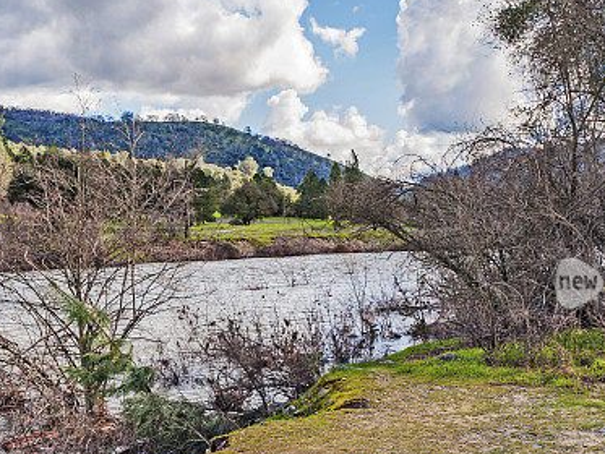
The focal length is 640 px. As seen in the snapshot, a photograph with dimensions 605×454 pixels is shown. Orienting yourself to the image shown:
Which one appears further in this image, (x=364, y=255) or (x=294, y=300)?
(x=364, y=255)

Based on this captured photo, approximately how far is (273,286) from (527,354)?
2073cm

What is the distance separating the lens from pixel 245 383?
11656mm

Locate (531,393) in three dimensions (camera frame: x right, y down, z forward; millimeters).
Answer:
(3314, 2447, 9320)

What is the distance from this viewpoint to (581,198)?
37.5 ft

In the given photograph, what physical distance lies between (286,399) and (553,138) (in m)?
6.94

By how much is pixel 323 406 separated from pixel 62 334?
410cm

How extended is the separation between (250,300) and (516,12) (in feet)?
44.1

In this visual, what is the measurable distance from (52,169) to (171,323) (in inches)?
426

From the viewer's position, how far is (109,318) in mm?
8879

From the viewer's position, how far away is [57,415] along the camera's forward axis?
734 centimetres

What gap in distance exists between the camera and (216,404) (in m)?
10.7

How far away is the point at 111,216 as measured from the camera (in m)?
9.35

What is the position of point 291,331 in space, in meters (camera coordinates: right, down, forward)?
(-0.30, 2.55, 15.21)

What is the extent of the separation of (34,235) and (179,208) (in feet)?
7.12

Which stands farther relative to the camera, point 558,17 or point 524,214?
point 558,17

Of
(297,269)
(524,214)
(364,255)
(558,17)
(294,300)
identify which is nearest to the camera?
(524,214)

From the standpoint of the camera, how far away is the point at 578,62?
1248 cm

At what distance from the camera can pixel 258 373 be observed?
1172cm

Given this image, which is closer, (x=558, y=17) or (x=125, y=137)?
(x=125, y=137)

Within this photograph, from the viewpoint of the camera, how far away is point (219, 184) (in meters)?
77.7

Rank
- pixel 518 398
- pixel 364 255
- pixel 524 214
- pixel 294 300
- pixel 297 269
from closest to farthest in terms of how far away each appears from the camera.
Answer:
pixel 518 398
pixel 524 214
pixel 294 300
pixel 297 269
pixel 364 255

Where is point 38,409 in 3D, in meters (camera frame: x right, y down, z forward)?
(-3.35, 2.31, 7.70)
